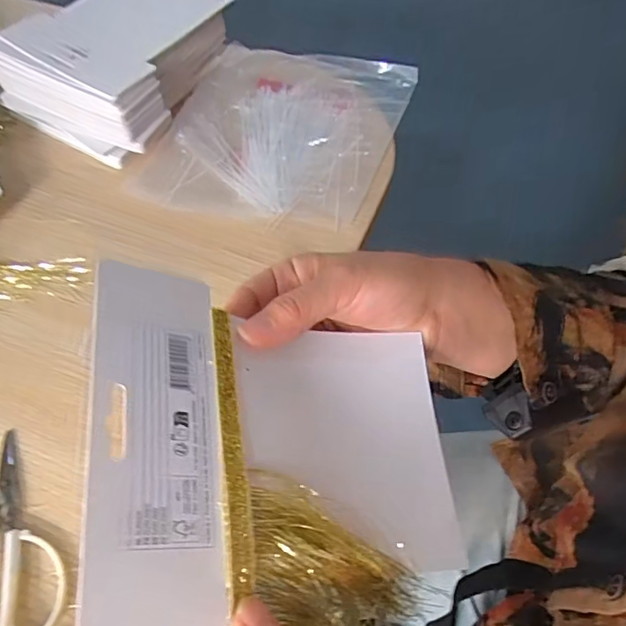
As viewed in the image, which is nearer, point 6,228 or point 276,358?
point 276,358

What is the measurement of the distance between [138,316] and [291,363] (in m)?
0.08

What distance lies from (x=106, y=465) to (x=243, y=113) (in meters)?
0.45

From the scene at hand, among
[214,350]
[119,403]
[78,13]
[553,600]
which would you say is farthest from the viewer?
[78,13]

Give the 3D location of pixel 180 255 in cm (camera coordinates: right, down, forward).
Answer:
(-11.6, -4.7, 46.6)

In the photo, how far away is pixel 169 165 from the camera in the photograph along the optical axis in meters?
0.52

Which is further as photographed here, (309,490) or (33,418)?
(33,418)

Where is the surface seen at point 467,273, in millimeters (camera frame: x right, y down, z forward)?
(88, -21, 322)

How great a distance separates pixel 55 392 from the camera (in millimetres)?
391

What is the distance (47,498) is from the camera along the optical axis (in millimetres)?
345

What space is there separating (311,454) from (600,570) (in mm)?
169

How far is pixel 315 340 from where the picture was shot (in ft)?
0.95

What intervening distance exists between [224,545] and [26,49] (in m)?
0.52

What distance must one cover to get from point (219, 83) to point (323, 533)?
495 mm

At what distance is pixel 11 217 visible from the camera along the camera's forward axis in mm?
494

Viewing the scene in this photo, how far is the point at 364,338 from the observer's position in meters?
0.30

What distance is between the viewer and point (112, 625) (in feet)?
0.56

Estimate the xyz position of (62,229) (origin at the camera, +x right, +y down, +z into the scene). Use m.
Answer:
(-0.229, -0.073, 0.488)

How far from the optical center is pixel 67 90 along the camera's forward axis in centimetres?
50.3

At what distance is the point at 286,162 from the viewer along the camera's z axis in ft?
1.72

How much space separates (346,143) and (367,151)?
0.02 metres

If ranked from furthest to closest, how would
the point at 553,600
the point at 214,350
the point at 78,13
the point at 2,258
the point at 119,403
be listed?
the point at 78,13
the point at 2,258
the point at 553,600
the point at 214,350
the point at 119,403

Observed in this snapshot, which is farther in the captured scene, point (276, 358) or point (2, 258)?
point (2, 258)
